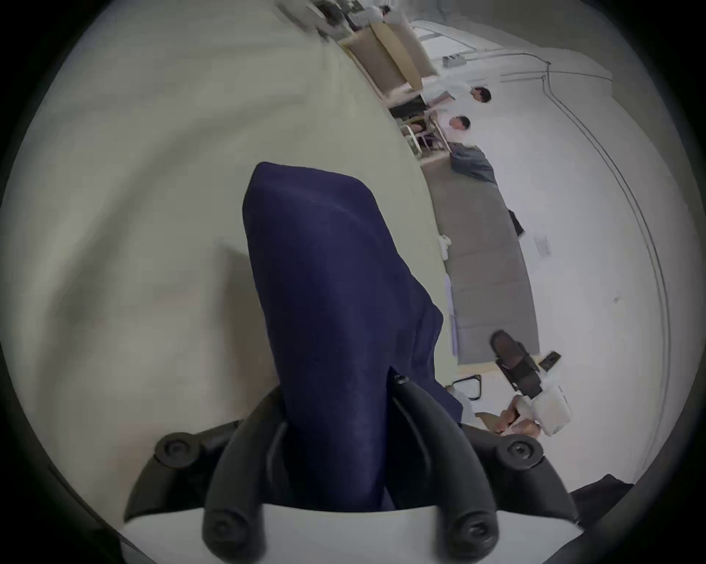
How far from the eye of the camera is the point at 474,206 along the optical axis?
882 mm

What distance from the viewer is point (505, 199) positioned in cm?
188.6

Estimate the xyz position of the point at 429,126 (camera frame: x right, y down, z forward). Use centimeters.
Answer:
(101.4, -209.0, 215.6)

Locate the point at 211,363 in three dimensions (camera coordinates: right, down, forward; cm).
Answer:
(-6.5, 3.7, 7.8)

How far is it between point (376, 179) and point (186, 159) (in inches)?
11.44

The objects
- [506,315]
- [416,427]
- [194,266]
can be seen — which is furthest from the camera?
[506,315]

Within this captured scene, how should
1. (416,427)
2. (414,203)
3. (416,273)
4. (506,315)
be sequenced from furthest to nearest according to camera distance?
(506,315), (414,203), (416,273), (416,427)

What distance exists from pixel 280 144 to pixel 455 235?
96.6 cm

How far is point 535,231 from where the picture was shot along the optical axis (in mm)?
1633

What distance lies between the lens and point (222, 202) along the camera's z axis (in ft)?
0.312

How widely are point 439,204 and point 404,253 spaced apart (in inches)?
32.35

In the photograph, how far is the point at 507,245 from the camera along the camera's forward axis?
2.520ft

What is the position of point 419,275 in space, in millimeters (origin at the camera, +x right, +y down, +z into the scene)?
(137, -14, 422)

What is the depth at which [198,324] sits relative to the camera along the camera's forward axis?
77 mm

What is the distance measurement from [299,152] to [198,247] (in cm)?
12.9

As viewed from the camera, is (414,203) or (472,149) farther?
(472,149)

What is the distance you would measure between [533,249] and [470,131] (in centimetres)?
206.4

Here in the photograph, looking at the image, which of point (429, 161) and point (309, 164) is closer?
point (309, 164)

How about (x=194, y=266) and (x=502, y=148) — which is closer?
(x=194, y=266)

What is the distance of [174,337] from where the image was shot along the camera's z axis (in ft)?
0.216

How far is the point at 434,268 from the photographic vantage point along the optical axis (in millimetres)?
611

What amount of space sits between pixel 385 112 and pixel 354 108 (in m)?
0.465

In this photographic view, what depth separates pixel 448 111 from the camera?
2.113 metres
